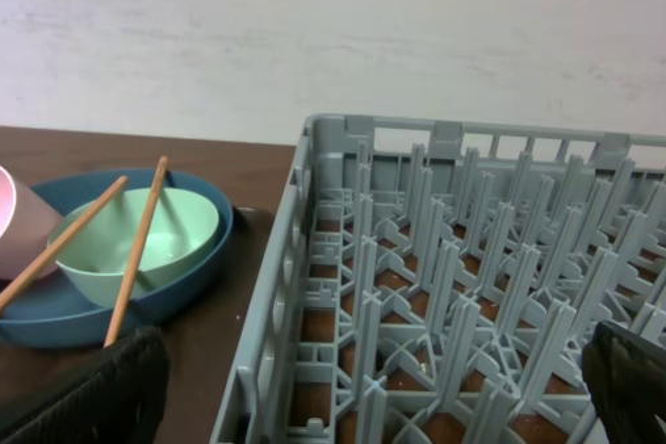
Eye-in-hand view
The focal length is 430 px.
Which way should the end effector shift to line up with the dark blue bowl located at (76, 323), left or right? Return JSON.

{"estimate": "left"}

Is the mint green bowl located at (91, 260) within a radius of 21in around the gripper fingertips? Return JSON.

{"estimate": true}

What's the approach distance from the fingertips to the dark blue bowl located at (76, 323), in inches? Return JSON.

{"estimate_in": 5}

